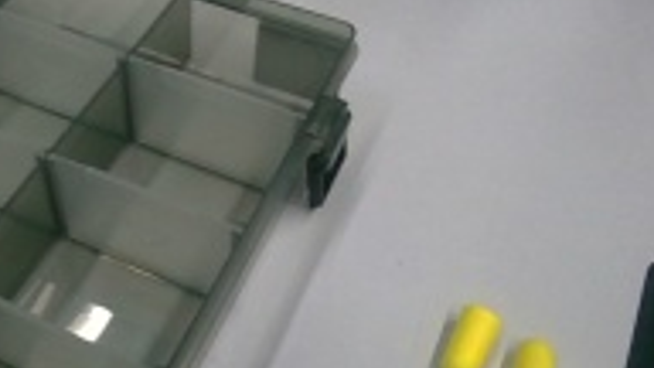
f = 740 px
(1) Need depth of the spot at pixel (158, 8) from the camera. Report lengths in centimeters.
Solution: It's about 27.7 cm away.
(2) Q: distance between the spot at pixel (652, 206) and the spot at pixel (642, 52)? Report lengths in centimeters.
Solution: I'd say 8.8 cm.
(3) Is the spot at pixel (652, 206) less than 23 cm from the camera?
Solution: Nope.
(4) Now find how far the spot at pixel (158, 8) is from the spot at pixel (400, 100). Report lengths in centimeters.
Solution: Roughly 10.3 cm.
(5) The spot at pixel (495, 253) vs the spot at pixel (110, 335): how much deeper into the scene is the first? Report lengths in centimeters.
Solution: Around 4.8 cm deeper.
